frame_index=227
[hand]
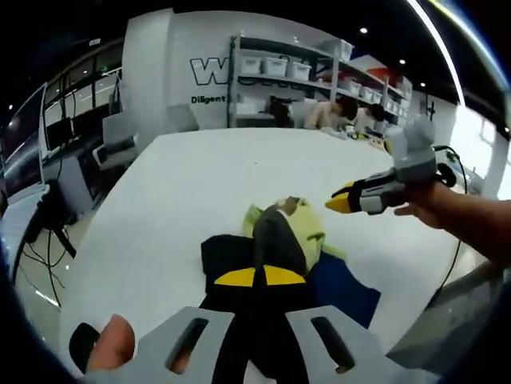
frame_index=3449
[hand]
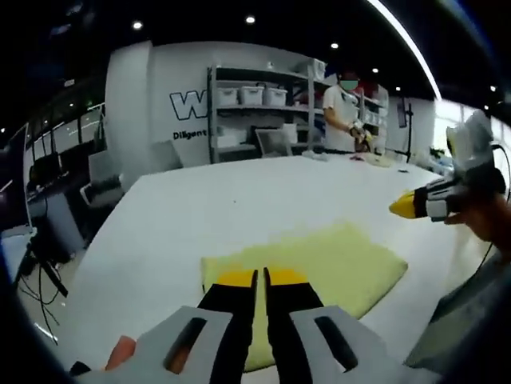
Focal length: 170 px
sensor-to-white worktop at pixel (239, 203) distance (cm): 53.1
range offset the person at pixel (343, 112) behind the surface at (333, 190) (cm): 72.7
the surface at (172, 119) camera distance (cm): 212.3
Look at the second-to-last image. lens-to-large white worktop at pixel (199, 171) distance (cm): 48.9
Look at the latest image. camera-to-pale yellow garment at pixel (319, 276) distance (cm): 25.6
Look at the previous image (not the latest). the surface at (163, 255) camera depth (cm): 23.2
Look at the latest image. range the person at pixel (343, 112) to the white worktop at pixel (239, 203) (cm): 143.5
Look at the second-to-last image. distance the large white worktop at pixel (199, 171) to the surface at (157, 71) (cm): 218.2
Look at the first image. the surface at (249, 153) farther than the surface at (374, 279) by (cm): 43.6
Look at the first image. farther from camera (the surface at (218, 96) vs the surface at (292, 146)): surface at (218, 96)
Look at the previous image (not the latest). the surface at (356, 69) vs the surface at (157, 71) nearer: surface at (157, 71)
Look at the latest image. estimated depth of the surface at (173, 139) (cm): 223.1
